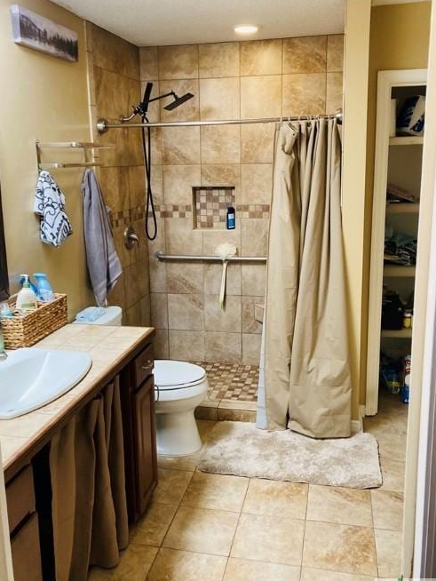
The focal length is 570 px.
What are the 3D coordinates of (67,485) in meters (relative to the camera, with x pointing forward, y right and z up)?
(1.95, -0.51, -0.66)

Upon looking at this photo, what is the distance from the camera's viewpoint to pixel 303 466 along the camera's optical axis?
302cm

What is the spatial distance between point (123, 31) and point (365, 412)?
2780 mm

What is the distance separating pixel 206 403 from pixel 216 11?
230cm

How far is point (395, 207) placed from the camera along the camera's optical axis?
141 inches

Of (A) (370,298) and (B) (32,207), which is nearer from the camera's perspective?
(B) (32,207)

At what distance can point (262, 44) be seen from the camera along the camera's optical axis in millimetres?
3819

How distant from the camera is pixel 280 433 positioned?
132 inches

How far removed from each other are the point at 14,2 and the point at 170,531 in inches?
95.2

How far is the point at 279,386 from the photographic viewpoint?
11.0ft

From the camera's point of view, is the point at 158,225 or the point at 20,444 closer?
the point at 20,444

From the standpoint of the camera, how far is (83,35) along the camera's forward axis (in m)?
3.14

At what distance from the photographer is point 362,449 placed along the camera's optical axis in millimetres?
3177

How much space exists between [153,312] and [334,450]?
73.7 inches

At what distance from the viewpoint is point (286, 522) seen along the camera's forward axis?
8.55 ft

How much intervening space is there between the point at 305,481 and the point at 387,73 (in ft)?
7.30

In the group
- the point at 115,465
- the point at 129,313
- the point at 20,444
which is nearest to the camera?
the point at 20,444

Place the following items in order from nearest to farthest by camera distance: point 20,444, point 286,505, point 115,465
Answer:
1. point 20,444
2. point 115,465
3. point 286,505

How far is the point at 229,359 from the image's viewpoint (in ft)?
14.3

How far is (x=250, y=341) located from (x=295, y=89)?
1.83 metres

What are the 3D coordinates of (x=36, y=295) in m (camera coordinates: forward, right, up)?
(2.61, -0.83, -0.02)

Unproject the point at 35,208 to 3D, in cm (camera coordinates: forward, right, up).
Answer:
(264, -84, 38)

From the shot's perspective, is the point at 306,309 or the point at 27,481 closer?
the point at 27,481
